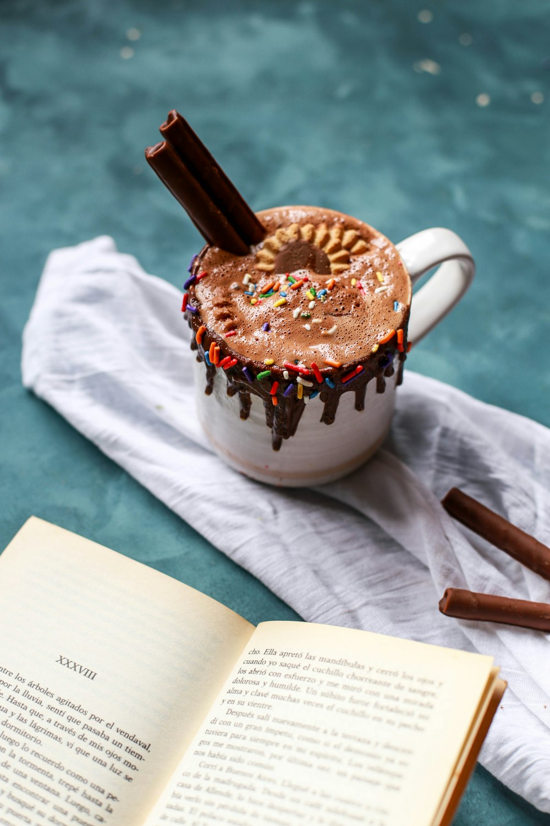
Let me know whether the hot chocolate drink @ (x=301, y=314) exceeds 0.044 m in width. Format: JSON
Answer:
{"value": true}
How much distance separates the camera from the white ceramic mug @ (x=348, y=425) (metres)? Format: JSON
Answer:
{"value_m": 0.482}
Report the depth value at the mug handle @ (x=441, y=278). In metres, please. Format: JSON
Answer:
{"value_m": 0.513}
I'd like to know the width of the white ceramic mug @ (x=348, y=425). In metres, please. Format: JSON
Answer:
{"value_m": 0.079}
